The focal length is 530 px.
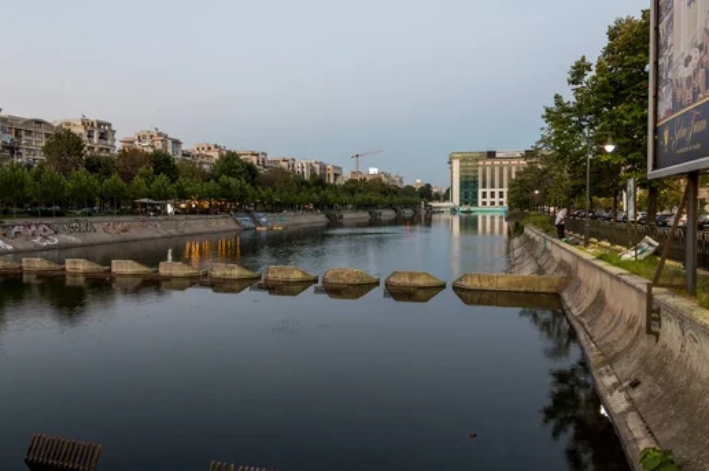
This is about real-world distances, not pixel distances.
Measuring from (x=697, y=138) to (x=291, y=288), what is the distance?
89.9 feet

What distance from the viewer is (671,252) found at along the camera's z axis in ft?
63.2

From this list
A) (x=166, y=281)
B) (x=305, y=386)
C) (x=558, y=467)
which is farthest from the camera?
(x=166, y=281)

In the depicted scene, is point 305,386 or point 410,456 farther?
point 305,386

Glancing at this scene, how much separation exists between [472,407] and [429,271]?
30.3 meters

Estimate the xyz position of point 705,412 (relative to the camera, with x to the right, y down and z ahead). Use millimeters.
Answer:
(5939, 3001, 8949)

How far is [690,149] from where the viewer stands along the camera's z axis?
11278 millimetres

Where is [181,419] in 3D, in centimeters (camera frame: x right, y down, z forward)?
(-442, 472, 1376)

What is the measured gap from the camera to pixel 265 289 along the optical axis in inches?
1379

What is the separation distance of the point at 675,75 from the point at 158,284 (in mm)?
33781

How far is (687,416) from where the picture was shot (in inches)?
374

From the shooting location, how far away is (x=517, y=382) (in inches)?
644

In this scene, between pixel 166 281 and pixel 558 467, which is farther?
pixel 166 281

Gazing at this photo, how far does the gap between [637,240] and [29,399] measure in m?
24.5

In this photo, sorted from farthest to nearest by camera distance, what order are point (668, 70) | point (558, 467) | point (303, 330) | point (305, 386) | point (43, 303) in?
point (43, 303)
point (303, 330)
point (305, 386)
point (668, 70)
point (558, 467)

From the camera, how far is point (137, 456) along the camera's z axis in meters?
11.9

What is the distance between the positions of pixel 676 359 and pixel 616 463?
8.18 feet

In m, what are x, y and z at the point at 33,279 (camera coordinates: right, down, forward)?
(-23.68, 3.28, 39.56)

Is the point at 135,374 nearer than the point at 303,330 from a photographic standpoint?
Yes

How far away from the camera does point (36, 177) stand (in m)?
74.8

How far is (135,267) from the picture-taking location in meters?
40.3

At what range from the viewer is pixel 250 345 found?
69.6ft

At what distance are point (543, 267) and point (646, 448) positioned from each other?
98.1ft
